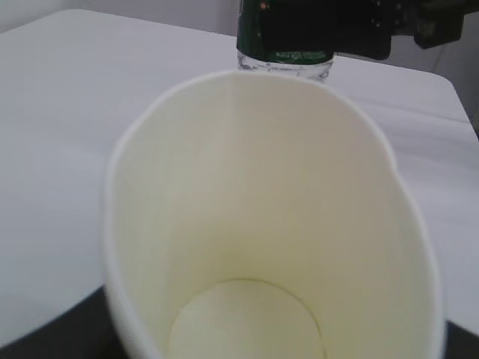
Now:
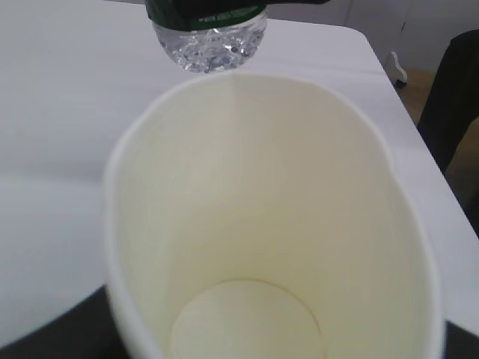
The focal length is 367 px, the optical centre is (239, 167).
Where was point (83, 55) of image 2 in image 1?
[199, 76]
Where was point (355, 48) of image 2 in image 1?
[440, 93]
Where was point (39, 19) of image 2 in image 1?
[166, 44]
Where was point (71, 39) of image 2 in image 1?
[190, 62]
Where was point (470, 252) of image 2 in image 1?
out of view
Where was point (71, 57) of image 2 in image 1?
[190, 76]
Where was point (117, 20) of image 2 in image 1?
[226, 51]
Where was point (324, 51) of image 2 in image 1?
[409, 93]
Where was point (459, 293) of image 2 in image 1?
out of view
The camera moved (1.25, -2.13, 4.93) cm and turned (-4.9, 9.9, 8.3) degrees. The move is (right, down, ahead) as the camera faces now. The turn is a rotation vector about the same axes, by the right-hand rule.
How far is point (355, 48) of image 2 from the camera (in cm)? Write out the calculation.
In image 1: (440, 93)
Lens distortion: small
With the camera's turn undone = (440, 93) rotated by (4.9, -9.9, -8.3) degrees = (354, 44)
Parallax in y = 44 - 48 = -4 px, too small to triangulate
Depth ≈ 41.8 cm
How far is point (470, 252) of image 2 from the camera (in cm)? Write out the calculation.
In image 1: out of view, so can't triangulate
Depth ≈ 20.9 cm
